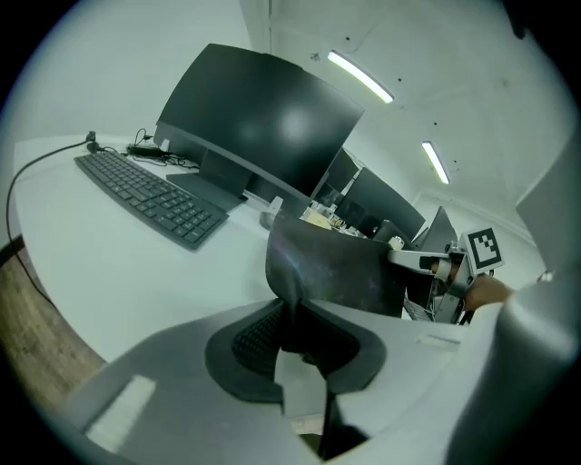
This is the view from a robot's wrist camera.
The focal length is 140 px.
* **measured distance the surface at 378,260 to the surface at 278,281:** 172 millimetres
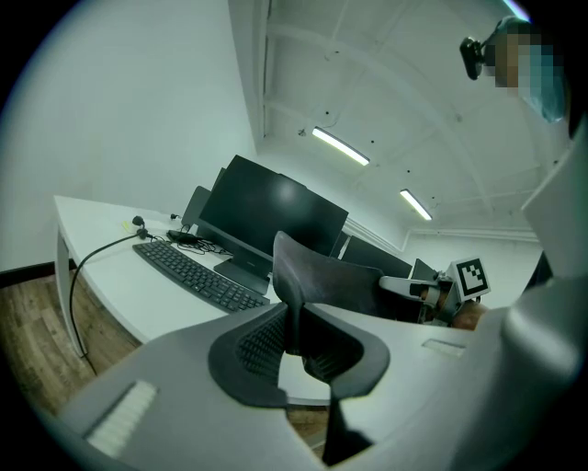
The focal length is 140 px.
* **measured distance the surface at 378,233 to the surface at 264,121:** 4208 millimetres
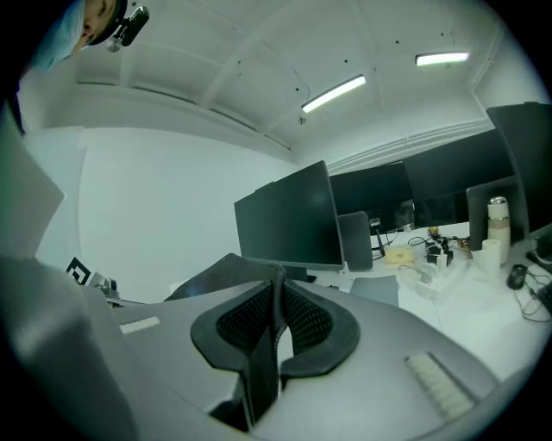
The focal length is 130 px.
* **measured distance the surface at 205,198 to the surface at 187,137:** 1024 millimetres
